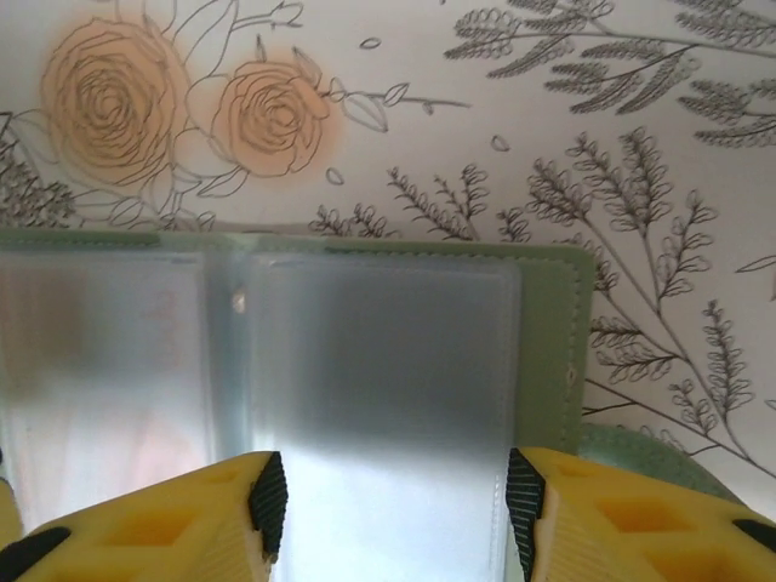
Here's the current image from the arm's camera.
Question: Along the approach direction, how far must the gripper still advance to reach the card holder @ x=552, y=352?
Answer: approximately 21 mm

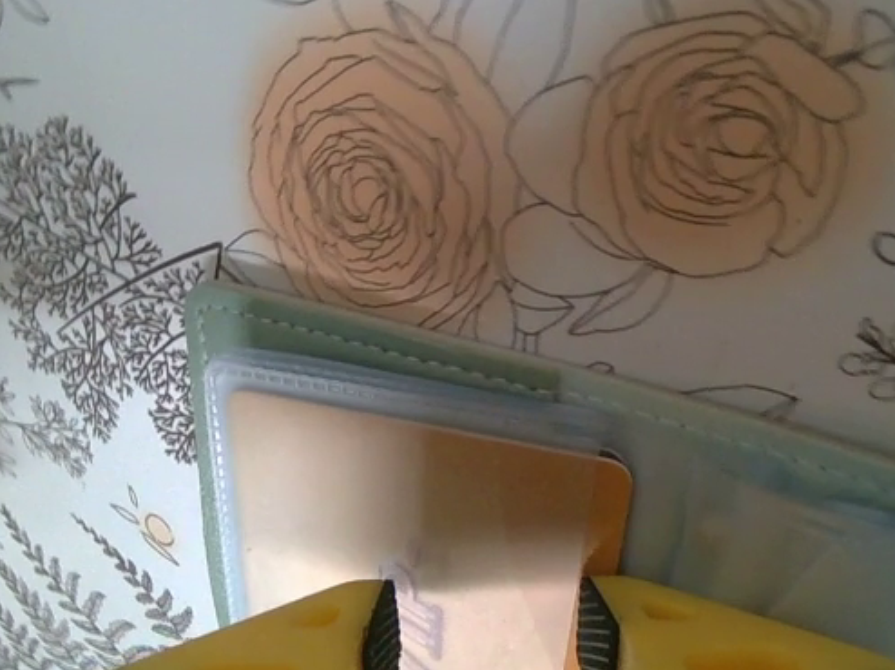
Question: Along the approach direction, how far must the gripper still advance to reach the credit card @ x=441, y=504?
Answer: approximately 8 mm

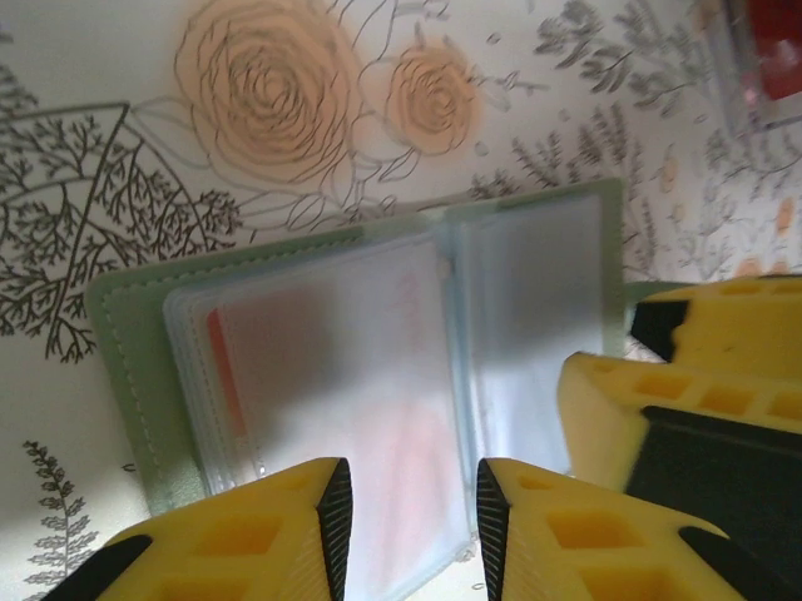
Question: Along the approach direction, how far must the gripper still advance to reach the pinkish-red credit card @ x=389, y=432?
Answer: approximately 26 mm

